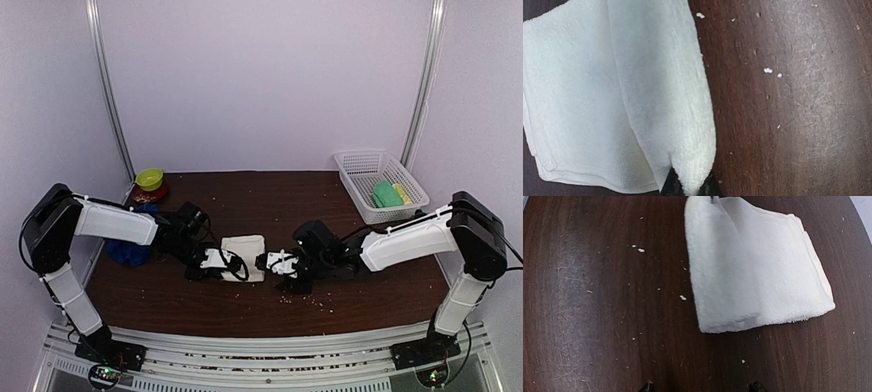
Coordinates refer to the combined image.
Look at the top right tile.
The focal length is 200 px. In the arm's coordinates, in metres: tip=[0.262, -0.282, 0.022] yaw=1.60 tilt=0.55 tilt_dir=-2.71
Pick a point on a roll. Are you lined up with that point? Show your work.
Roll: pixel (658, 73)
Going straight down, the gripper lands at: (691, 175)
Error right in the image ≈ -0.009 m
Error up in the image ≈ 0.051 m
Image right, in the arm's axes = (cos(yaw), sin(yaw)) = (cos(1.60), sin(1.60)) = (-0.029, 1.000)
Image up, in the arm's axes = (-sin(yaw), cos(yaw)) = (-1.000, -0.029)
Move = error right * image right + error up * image up = -0.009 * (-0.029, 1.000) + 0.051 * (-1.000, -0.029) = (-0.051, -0.010) m
New position = tip + move = (0.262, -0.282) + (-0.051, -0.010) = (0.211, -0.292) m
Length of the move = sqrt((-0.051)^2 + (-0.010)^2) = 0.052 m
Lined up (within 0.02 m)? 0.052 >= 0.02, so no
